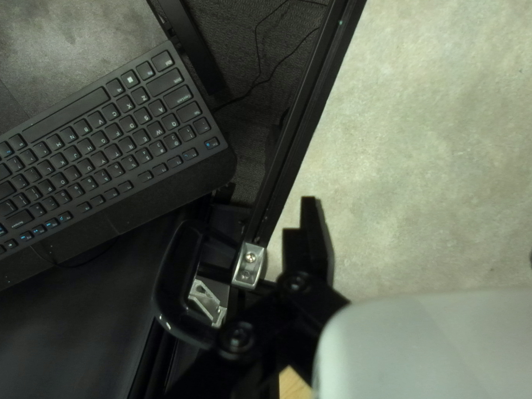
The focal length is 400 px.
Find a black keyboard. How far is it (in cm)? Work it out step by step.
Location: (132, 129)
Edges: (23, 123), (76, 221)
Size in pixels = √((76 - 23)² + (221 - 123)²) = 111 px
Actual size ≈ 12.5 cm
Distance from the camera = focal length × actual size / size in pixels = 400 × 12.5 / 111 = 45.0 cm
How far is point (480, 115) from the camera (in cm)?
27.7
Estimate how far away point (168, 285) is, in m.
0.345
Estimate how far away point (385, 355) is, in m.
0.070
